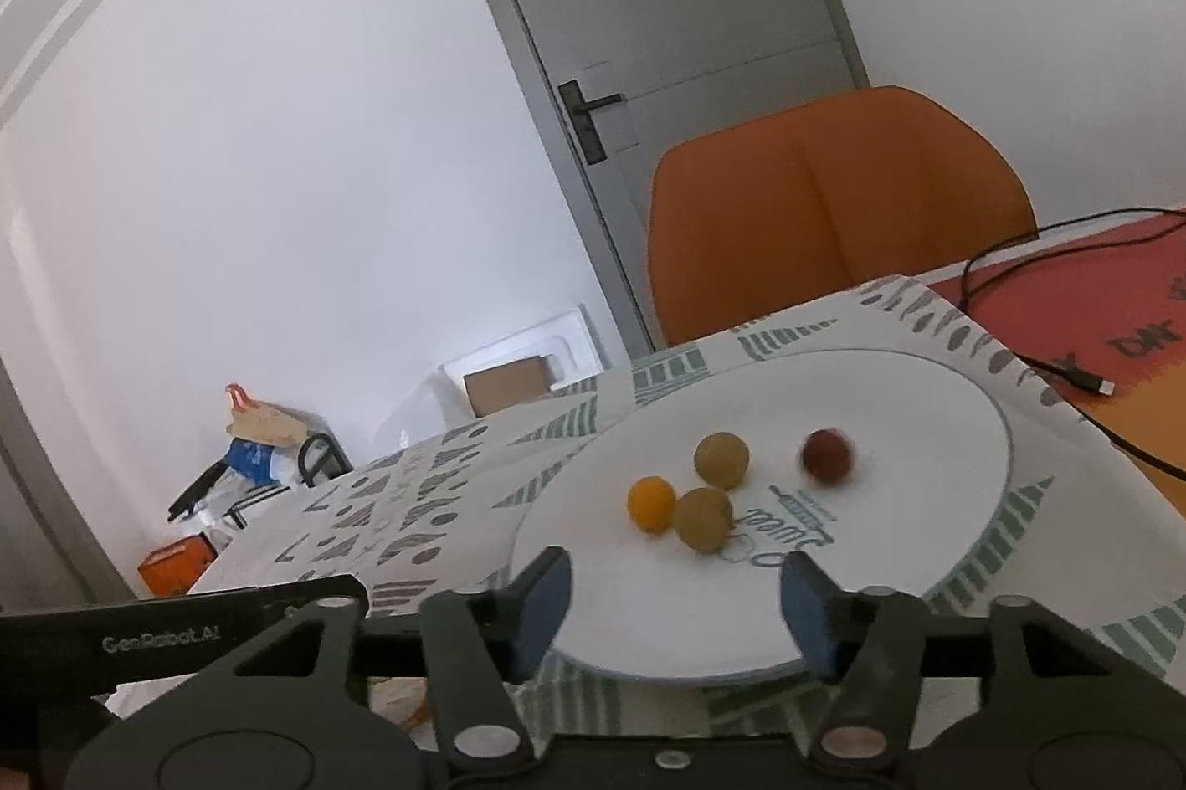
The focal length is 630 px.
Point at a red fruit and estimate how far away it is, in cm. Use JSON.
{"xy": [829, 453], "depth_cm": 26.7}
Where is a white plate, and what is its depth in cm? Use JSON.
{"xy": [661, 613], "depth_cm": 24.2}
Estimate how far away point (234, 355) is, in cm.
172.2
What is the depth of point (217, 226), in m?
1.550
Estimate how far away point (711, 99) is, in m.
1.520
